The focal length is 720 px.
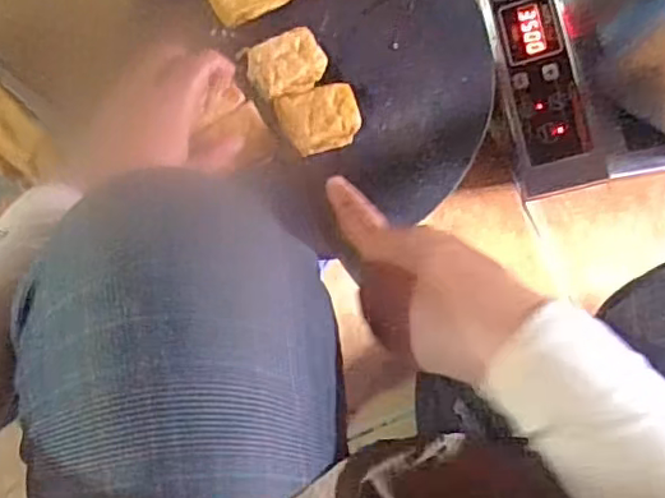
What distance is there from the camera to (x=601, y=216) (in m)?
0.864

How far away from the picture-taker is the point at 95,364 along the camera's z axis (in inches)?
10.73

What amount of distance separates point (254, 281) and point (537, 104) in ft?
1.878

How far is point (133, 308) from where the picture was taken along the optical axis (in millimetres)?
274

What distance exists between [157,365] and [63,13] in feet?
2.429

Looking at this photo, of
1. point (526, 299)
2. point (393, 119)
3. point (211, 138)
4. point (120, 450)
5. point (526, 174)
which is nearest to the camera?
point (120, 450)

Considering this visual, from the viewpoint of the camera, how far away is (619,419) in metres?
0.313

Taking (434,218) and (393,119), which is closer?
(393,119)

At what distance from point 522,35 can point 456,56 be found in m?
0.282

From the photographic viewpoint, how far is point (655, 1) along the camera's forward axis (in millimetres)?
728

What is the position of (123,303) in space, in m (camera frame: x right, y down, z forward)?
(-0.082, 0.021, 0.274)

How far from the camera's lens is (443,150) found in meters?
0.547

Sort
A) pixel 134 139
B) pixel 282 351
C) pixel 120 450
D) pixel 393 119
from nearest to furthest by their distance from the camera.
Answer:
pixel 120 450, pixel 282 351, pixel 134 139, pixel 393 119

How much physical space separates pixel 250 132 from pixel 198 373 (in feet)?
0.839

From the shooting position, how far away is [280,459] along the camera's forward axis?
0.302 metres

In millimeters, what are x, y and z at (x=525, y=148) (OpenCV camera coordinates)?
(205, -107, 793)

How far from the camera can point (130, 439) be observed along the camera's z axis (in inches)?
10.81

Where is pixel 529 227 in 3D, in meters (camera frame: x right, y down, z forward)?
(0.222, -0.024, 0.841)

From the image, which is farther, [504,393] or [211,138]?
[211,138]

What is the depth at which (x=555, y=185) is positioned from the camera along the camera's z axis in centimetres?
78.7

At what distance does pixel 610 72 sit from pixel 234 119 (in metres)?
0.439

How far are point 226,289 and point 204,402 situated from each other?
0.046m

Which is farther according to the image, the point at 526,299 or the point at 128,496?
the point at 526,299
